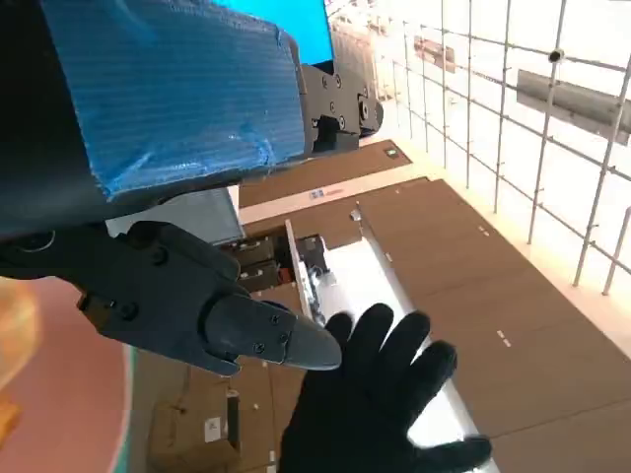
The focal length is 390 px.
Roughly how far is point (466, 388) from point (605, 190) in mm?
1751

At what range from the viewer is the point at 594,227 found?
9.236ft

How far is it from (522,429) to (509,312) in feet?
2.524

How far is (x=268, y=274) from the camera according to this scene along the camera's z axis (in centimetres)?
319.8

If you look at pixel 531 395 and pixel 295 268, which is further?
pixel 295 268

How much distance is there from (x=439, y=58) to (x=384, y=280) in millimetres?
2602

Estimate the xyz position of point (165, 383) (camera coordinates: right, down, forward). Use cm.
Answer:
(-87.6, 85.2, 226.1)

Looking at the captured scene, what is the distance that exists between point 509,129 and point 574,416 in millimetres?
2431

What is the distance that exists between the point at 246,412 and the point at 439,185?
2.712 metres

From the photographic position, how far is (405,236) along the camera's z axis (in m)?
3.265

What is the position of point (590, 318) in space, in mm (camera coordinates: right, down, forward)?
(1814, 525, 2516)

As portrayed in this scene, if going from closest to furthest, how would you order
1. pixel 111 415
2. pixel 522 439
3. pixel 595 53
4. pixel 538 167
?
1. pixel 111 415
2. pixel 522 439
3. pixel 595 53
4. pixel 538 167

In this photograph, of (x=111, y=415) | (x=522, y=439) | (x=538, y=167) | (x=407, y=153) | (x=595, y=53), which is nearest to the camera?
(x=111, y=415)

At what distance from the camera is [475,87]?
146.32 inches

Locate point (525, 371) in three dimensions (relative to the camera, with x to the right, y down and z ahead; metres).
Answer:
(1.213, 0.756, 2.195)

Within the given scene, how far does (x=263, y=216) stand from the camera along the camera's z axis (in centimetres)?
400.7

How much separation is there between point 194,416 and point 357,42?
4.852 m

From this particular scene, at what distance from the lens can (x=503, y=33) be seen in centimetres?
318.7

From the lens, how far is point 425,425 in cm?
225.8

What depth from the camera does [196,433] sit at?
1.930 metres

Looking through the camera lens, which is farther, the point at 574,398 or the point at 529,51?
the point at 529,51

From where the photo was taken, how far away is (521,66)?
310.4cm

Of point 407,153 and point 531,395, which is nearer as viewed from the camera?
point 531,395
